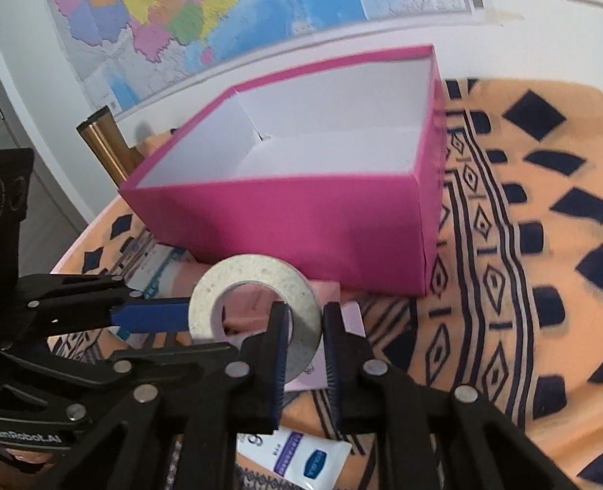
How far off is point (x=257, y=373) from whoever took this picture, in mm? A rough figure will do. 79 mm
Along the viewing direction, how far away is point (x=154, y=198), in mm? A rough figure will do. 239 mm
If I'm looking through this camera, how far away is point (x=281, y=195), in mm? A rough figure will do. 166 mm
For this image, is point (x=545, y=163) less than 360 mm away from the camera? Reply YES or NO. YES
